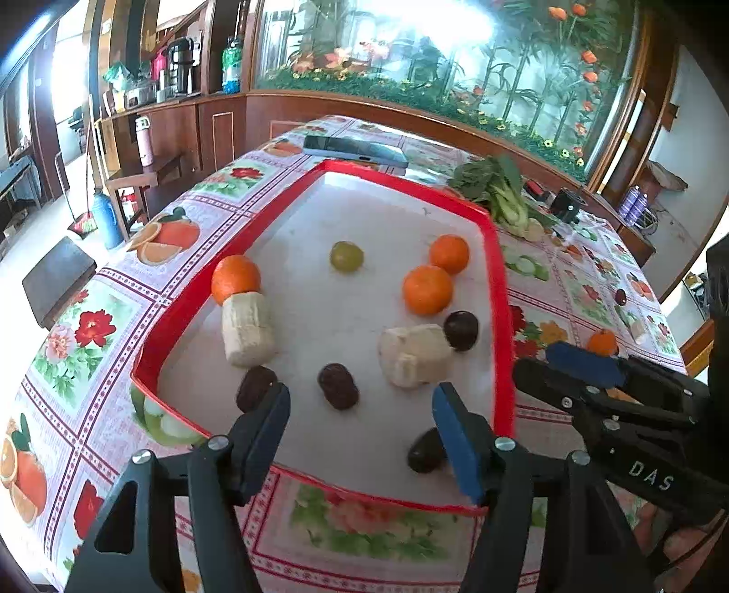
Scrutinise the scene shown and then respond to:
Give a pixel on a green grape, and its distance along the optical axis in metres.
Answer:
(346, 257), 0.205 metres

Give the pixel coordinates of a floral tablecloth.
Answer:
(91, 329)

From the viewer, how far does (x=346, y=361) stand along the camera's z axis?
168 millimetres

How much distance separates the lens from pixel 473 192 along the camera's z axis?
1.157 feet

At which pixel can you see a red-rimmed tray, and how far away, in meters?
[499,292], 0.205 meters

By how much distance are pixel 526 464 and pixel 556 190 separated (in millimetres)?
1501

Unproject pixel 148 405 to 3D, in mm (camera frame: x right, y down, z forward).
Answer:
(-125, 54, 124)

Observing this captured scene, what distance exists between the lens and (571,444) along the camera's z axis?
0.154m

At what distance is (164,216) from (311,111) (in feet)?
3.687

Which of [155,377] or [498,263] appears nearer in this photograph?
[155,377]

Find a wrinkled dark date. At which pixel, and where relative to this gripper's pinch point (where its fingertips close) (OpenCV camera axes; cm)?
[338,386], offset (-1.1, 0.2, 1.1)

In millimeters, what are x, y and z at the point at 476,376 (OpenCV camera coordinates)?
(80, 43, 178)

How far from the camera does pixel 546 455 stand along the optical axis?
148 millimetres

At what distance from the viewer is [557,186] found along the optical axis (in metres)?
1.023

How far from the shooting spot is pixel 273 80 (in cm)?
91.4

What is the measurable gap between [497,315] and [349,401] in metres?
0.131

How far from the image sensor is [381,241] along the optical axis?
0.250 metres

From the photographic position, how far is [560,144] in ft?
3.067

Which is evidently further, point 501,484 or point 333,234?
point 333,234

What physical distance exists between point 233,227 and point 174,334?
0.125m

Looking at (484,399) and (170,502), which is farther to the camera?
(484,399)
